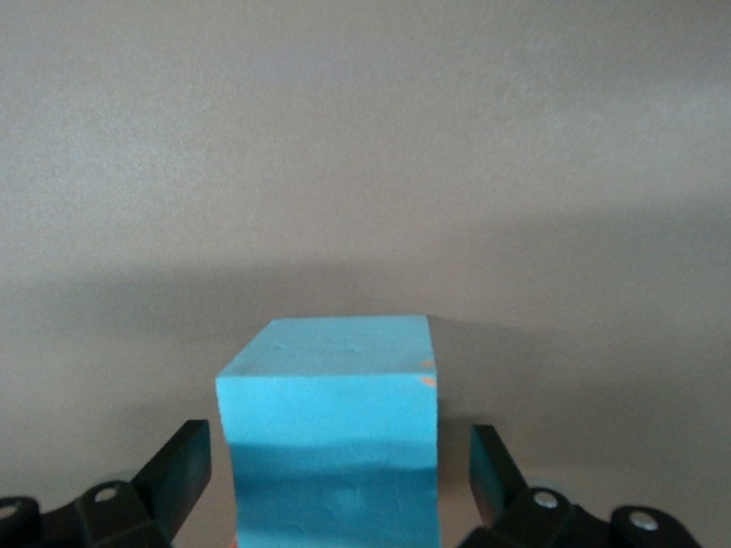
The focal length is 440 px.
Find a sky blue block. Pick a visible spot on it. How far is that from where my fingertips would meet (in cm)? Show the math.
Where the fingertips would meet: pixel (341, 446), depth ≈ 16.4 cm
Sky blue block: pixel (331, 445), depth ≈ 12.3 cm
Forward = object depth - fingertip depth = 12.3 - 16.4 = -4.1 cm
Right of the fingertips ≈ 0.0 cm
Down from the fingertips ≈ -1.6 cm
Total distance = √(forward² + right² + down²) = √((-4.1)² + 0.0² + (-1.6)²) = 4.4 cm
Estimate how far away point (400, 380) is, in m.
0.118
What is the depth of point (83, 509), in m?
0.098
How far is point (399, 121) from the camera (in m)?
0.160
